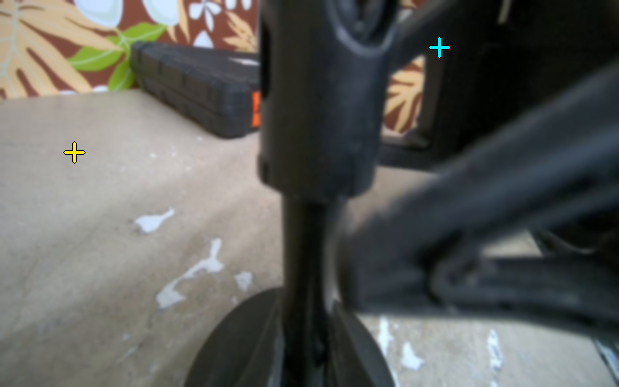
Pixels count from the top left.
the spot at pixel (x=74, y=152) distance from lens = 237 mm
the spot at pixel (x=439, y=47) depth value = 74 mm
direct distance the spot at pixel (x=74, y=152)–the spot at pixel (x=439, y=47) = 342 mm
